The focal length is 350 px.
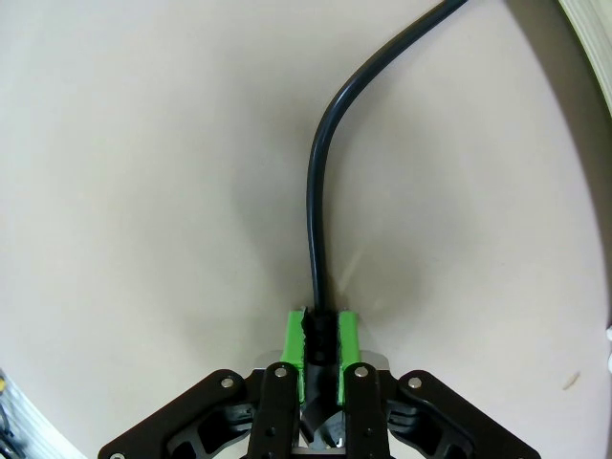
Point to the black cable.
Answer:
(315, 201)

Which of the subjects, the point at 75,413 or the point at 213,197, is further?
the point at 75,413

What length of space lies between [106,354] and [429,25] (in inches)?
9.08

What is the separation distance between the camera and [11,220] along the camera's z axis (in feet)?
0.481

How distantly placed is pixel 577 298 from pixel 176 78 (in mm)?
235

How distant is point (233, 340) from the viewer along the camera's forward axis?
163mm

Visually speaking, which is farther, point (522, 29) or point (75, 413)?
point (75, 413)

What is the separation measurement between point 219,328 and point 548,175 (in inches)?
6.90

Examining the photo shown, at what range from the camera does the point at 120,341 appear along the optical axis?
0.545 ft

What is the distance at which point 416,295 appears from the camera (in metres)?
0.154

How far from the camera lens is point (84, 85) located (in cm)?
12.7

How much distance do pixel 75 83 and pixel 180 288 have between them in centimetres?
11.2

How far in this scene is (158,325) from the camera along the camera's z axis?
162 mm

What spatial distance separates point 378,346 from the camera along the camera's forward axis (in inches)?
6.42

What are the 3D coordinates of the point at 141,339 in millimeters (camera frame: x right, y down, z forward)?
(-88, 54, 165)

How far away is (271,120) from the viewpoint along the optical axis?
13.2 centimetres

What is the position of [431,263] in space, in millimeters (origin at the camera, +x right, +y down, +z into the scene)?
(56, 11, 150)
